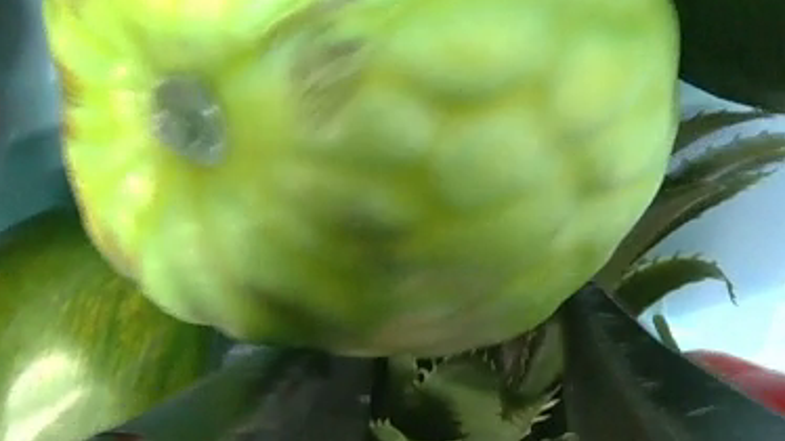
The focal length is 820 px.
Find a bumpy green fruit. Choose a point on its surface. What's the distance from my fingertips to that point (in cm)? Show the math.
Where the fingertips would meet: at (460, 282), depth ≈ 14.9 cm
Bumpy green fruit: at (362, 19), depth ≈ 8.2 cm
Forward = object depth - fingertip depth = 8.2 - 14.9 = -6.7 cm
Right of the fingertips ≈ -0.9 cm
Down from the fingertips ≈ -3.4 cm
Straight-line distance = √(forward² + right² + down²) = √((-6.7)² + (-0.9)² + (-3.4)²) = 7.6 cm
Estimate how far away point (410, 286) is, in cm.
9.3
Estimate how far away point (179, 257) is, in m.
0.097
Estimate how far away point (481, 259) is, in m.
0.093
